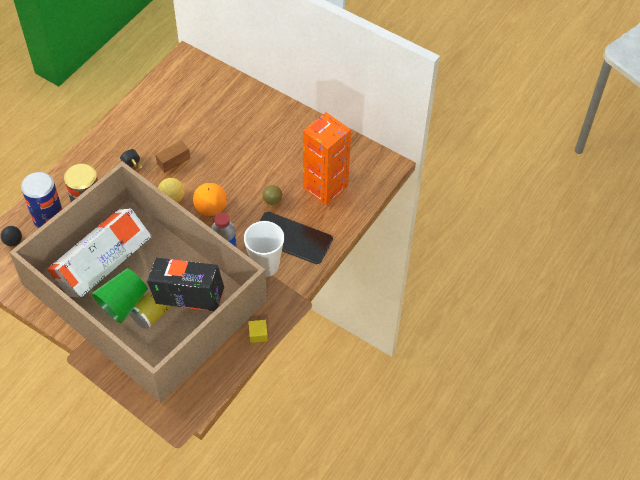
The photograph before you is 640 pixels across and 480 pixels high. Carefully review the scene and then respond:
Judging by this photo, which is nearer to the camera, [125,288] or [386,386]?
[125,288]

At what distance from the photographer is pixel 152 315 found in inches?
84.24

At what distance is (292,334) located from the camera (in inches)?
125.92

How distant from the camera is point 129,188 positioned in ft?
7.555

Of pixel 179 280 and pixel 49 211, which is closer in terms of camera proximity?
pixel 179 280

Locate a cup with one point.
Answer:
(120, 295)

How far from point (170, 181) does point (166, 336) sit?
0.347m

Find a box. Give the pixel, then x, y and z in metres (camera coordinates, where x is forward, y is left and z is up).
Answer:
(186,284), at (2.065, 0.252, -0.084)

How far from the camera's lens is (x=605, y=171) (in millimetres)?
3551

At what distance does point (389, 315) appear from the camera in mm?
2991

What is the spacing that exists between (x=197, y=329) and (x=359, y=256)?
2.929ft

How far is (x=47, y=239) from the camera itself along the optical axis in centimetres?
218.8

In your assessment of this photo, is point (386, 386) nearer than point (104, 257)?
No

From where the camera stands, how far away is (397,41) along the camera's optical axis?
2.173m

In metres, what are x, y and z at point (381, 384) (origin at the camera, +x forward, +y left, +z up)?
(3.112, -0.175, -0.411)

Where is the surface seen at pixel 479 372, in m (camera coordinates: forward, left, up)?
(3.137, -0.457, -0.380)

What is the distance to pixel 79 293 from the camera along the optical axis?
2148 millimetres

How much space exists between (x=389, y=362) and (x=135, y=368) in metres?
1.239

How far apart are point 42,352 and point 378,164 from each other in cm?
128.6
